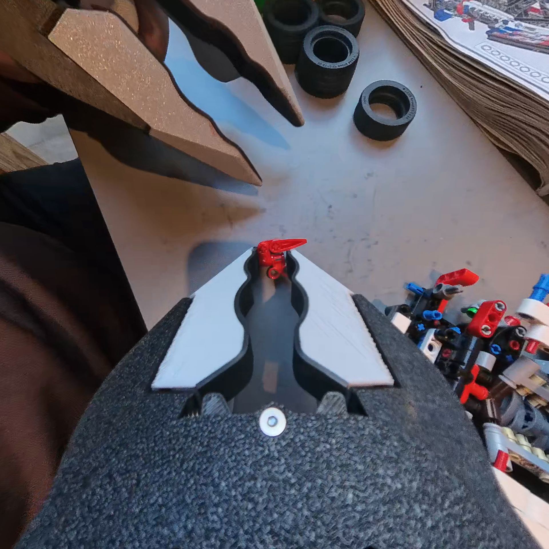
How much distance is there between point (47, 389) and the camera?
144 millimetres

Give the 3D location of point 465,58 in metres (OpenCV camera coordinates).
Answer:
(0.143, -0.162, 0.173)

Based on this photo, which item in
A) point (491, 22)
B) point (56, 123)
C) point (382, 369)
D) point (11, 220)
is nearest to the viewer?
point (382, 369)

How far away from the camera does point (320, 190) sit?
16.9 cm

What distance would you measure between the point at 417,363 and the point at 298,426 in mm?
43

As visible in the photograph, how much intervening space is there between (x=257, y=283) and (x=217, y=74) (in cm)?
14.1

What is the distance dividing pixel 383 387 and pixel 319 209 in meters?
0.128

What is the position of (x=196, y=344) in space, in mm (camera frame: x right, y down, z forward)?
(-25, 23, 74)

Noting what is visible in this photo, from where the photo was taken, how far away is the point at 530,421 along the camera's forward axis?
10.8 centimetres

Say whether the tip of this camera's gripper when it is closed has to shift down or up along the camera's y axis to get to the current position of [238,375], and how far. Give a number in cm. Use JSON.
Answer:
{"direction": "down", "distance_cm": 4.5}

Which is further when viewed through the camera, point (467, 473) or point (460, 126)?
point (460, 126)

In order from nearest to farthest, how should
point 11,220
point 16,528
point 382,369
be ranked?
point 382,369 → point 16,528 → point 11,220

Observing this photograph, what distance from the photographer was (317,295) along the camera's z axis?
3.80 inches

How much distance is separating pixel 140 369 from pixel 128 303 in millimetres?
197

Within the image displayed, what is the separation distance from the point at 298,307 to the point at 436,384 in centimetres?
5.8

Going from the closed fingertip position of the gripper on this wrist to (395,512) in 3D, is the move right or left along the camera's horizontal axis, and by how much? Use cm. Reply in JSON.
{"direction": "right", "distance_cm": 2.1}

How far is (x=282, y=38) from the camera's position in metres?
0.175

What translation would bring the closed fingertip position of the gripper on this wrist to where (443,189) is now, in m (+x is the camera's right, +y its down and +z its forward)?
(0.127, -0.050, 0.020)

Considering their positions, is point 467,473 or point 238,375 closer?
point 467,473

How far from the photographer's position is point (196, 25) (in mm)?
109

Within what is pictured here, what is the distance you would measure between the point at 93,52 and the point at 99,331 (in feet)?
0.606

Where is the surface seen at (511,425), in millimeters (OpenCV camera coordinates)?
(114, 73, 111)

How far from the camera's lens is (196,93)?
18.2 cm

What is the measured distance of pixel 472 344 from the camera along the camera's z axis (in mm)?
115

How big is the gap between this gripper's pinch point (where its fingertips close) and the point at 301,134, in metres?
0.100

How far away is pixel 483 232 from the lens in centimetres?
16.6
